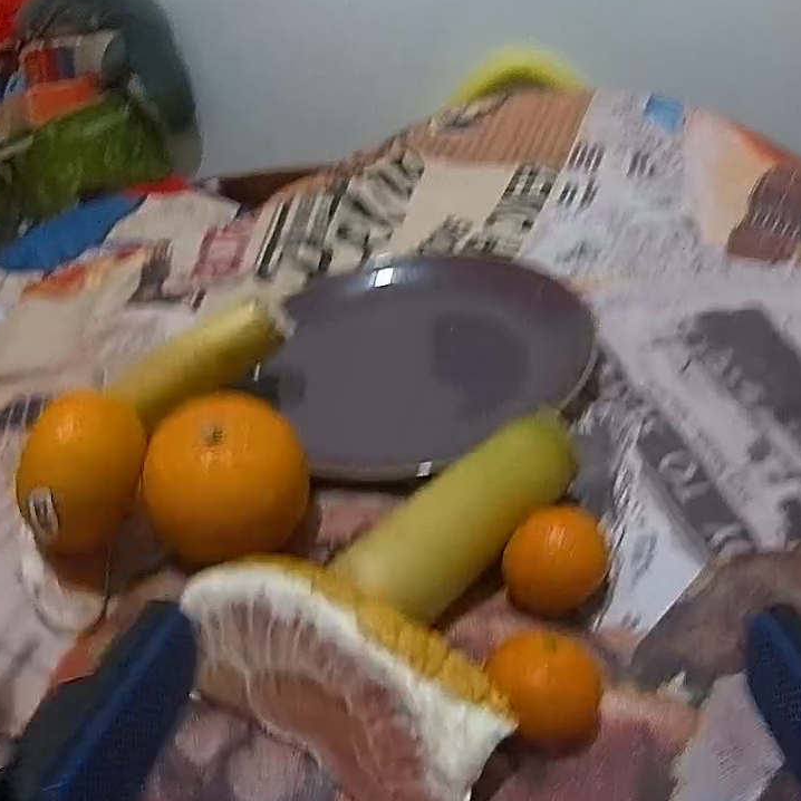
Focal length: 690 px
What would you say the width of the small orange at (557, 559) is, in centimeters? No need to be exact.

4 cm

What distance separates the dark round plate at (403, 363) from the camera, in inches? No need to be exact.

14 in

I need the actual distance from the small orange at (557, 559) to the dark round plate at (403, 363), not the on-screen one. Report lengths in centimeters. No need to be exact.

17 cm

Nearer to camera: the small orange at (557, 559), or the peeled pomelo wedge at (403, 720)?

the peeled pomelo wedge

